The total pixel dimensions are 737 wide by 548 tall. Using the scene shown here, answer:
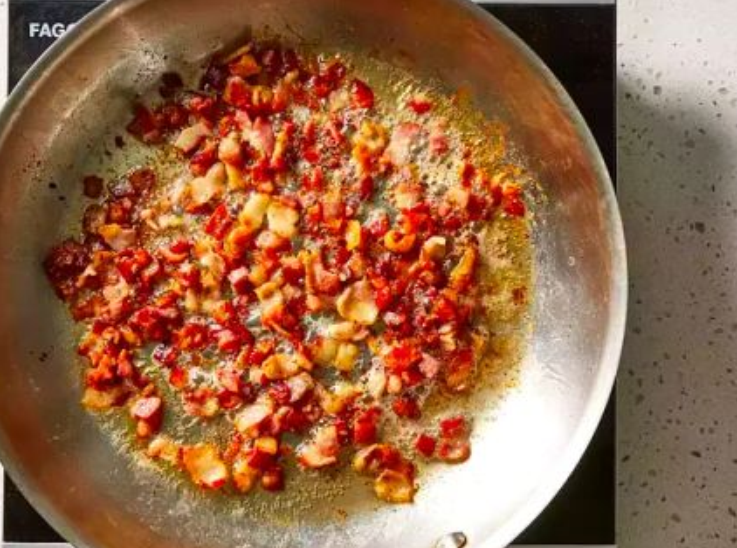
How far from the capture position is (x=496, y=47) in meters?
0.77

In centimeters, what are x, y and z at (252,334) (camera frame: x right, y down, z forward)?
(-7, 4, 79)

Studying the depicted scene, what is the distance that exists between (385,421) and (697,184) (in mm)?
261

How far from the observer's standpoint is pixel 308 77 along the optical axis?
807mm

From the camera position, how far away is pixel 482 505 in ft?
2.55

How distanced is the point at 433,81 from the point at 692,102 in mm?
176

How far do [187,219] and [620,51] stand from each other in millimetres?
305

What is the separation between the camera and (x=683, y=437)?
83 centimetres

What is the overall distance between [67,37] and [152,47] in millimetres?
80

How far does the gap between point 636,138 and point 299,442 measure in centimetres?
30

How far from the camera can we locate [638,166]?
85cm

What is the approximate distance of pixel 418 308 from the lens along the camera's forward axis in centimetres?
79

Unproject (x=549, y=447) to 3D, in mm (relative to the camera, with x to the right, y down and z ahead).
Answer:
(109, 105, 769)

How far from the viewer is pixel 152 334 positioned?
777mm

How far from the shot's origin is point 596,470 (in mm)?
775

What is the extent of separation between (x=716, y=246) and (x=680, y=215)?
31 mm

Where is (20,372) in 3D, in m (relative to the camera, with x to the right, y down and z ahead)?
(-0.22, 0.06, 0.77)

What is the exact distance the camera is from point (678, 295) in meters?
0.84
